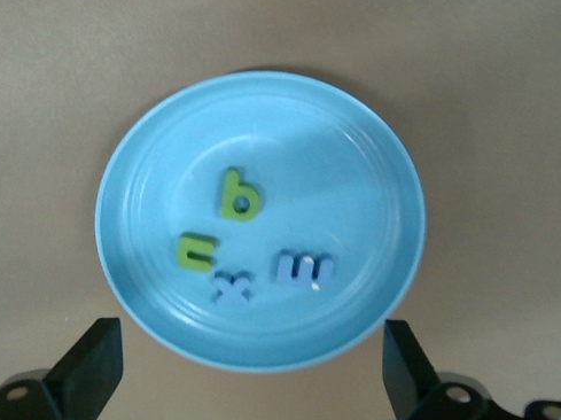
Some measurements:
Input: Planning a pinch grasp on the blue plate: how wide is it? Tell me briefly.
Output: I'd estimate 7.8in.
Input: Estimate the camera's range to the blue plate. Tell me briefly.
Output: I'd say 11.0in.
